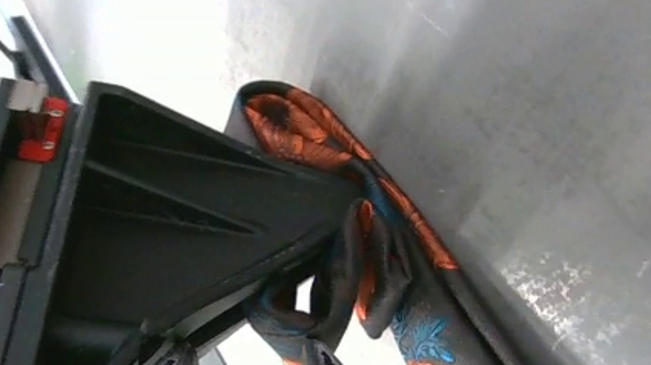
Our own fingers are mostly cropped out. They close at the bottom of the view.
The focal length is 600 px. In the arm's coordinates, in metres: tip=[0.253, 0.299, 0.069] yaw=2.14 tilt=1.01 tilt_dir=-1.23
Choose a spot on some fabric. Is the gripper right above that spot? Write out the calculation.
Fabric: at (386, 272)
Where the gripper would land: (315, 321)
Offset right in the picture: about 0.000 m
Offset up in the picture: about 0.007 m
Picture right, in the arm's axes = (cos(yaw), sin(yaw)) = (cos(2.14), sin(2.14)) = (-0.539, 0.842)
Picture up, in the arm's axes = (-sin(yaw), cos(yaw)) = (-0.842, -0.539)
Move = offset right * picture right + offset up * picture up = 0.000 * (-0.539, 0.842) + 0.007 * (-0.842, -0.539) = (-0.006, -0.004) m
Target = tip + move = (0.253, 0.299) + (-0.006, -0.004) = (0.247, 0.295) m
Distance to move = sqrt((-0.006)^2 + (-0.004)^2) = 0.007 m
Lined up (within 0.02 m)? 0.007 < 0.02, so yes
